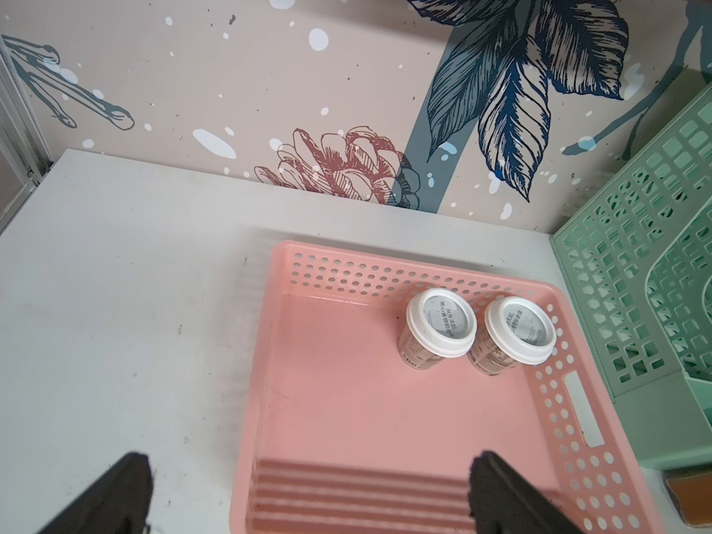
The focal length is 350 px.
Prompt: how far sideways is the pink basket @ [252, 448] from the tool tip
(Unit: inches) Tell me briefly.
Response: For the pink basket @ [252, 448]: 1.8 inches left.

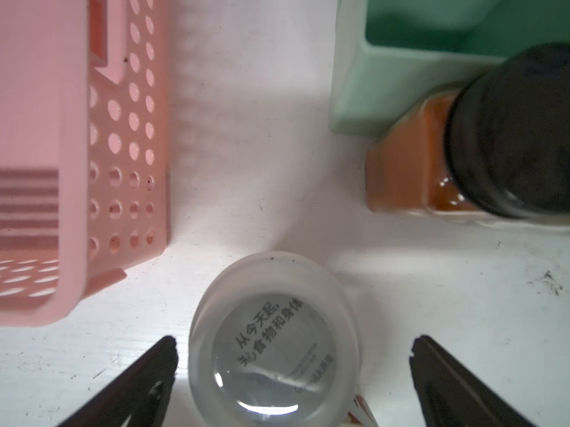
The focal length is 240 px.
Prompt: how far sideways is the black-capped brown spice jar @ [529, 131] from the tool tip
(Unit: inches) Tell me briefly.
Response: For the black-capped brown spice jar @ [529, 131]: 2.4 inches right.

